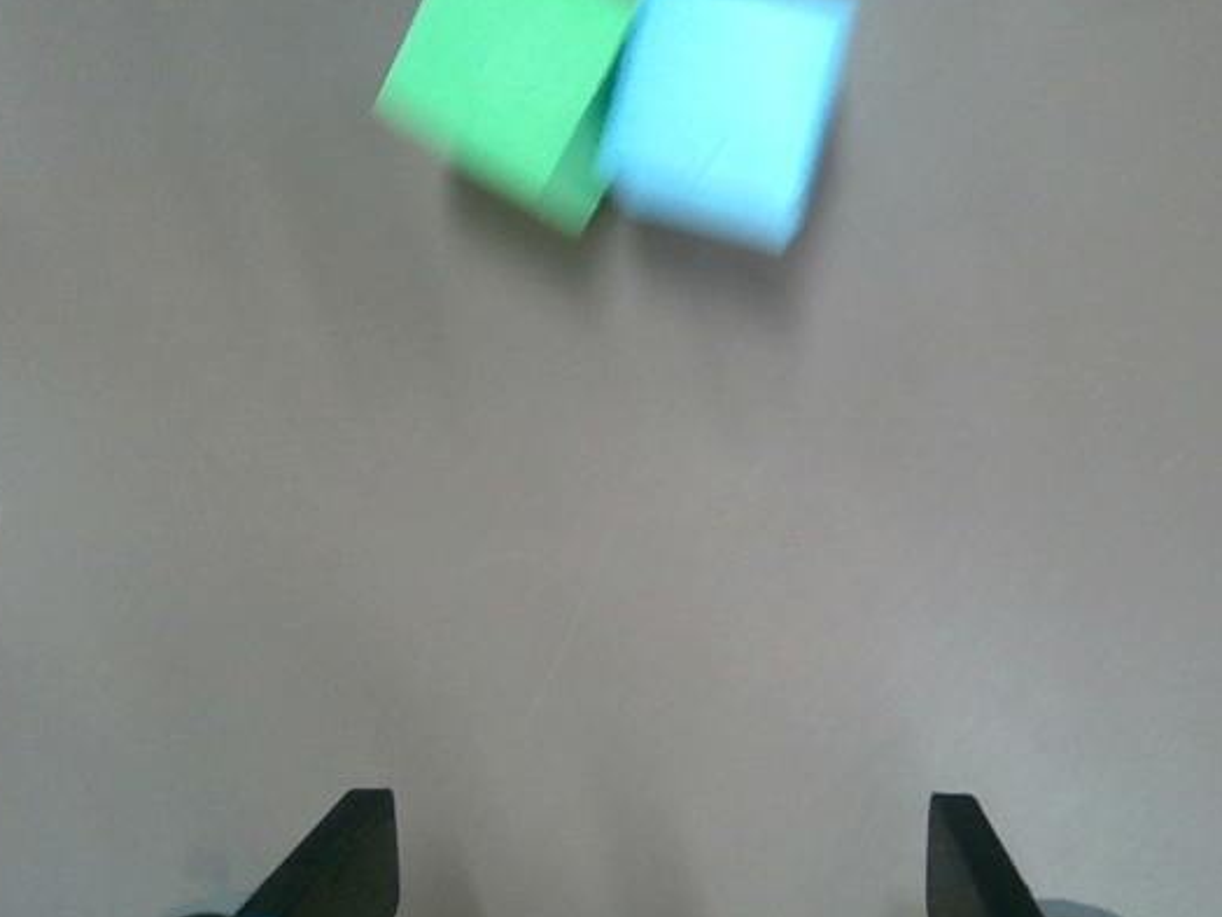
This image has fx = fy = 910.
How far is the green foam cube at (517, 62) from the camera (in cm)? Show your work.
True span ≈ 6.3 cm
Endpoints: (416, 15), (606, 104)
Apparent span = sqrt((606 - 416)^2 + (104 - 15)^2) = 210 px
Depth = focal length * true span / apparent span = 910 * 6.3 / 210 = 27.3 cm
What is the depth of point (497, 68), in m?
0.274
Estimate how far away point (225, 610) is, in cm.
35.9
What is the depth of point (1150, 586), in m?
0.330
